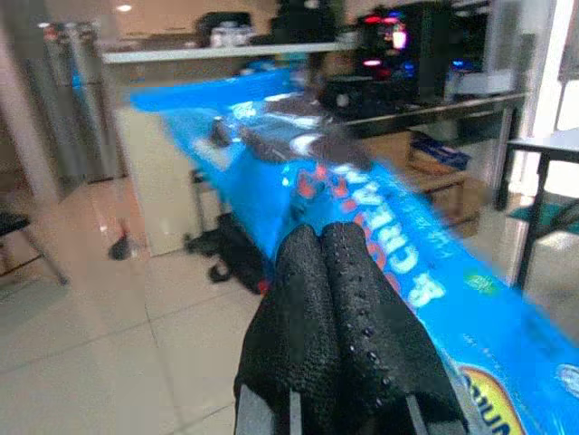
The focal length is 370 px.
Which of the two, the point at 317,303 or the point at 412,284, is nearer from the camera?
the point at 317,303

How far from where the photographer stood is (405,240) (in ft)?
0.394

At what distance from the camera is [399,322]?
63 mm

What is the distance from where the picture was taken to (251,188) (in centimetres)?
13.1

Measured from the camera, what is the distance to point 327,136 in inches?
5.55

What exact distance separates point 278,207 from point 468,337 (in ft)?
0.223

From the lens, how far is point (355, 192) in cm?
12.4

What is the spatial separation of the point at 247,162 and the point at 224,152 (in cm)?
1.4

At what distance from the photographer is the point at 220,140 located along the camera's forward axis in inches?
5.86

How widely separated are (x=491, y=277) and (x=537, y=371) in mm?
30

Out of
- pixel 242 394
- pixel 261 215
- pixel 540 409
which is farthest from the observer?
pixel 261 215

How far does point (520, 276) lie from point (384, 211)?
3.450ft

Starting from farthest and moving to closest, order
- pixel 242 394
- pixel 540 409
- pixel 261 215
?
pixel 261 215 → pixel 540 409 → pixel 242 394

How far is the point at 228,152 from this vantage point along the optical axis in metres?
0.144

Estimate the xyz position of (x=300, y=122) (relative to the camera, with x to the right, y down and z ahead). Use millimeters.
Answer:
(3, -39, 151)

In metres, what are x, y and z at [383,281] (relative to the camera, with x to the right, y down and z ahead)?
(0.018, 0.012, 0.073)

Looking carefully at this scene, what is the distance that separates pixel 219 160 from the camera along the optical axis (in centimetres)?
14.4

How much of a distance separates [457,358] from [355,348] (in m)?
0.053

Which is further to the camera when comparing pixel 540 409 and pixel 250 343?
pixel 540 409

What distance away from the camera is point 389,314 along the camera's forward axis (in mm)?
64

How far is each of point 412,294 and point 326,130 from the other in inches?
2.77

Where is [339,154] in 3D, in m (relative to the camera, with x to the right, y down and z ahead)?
(0.017, -0.023, 0.134)

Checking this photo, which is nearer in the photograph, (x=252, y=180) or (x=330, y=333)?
(x=330, y=333)
